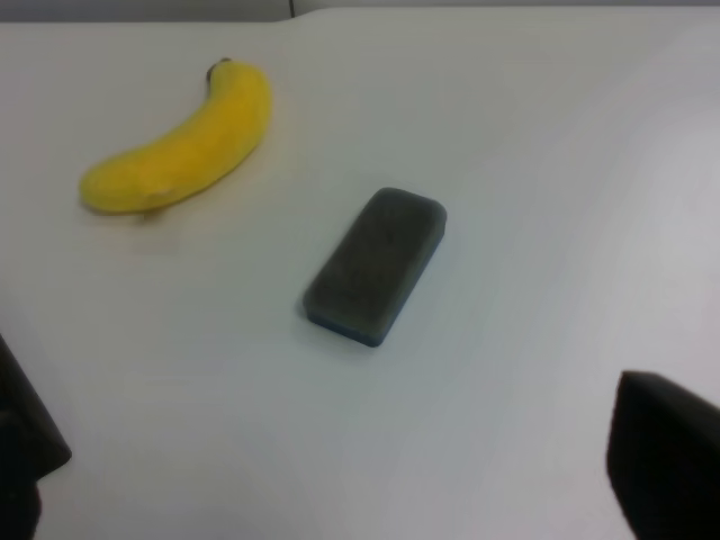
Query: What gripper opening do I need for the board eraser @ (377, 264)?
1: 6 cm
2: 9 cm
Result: 1
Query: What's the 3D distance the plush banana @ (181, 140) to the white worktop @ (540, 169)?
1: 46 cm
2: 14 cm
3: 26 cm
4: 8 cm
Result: 3
